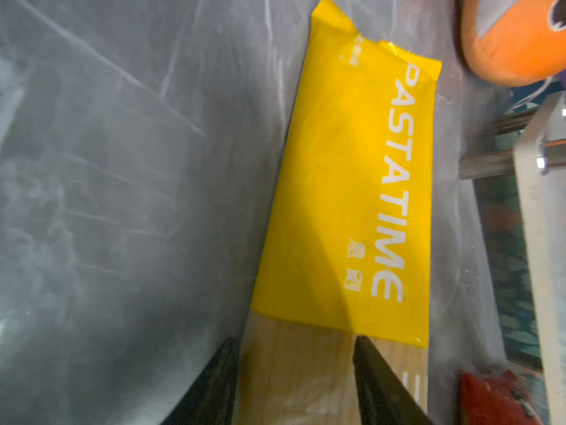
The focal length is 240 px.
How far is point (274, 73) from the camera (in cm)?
12.5
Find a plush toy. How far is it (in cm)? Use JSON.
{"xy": [523, 39], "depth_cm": 20.8}
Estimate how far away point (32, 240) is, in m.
0.07
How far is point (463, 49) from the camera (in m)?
0.25
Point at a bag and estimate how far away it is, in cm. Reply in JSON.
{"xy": [344, 272], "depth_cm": 10.3}
